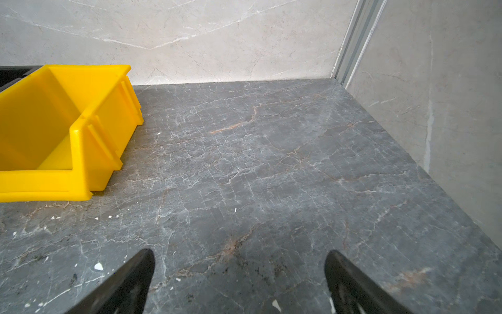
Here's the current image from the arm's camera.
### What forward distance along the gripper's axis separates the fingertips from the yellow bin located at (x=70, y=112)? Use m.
0.216 metres

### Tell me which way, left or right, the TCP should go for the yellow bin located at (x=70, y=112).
Left

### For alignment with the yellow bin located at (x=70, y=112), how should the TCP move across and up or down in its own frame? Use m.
Left: 0.262 metres, up: 0.022 metres

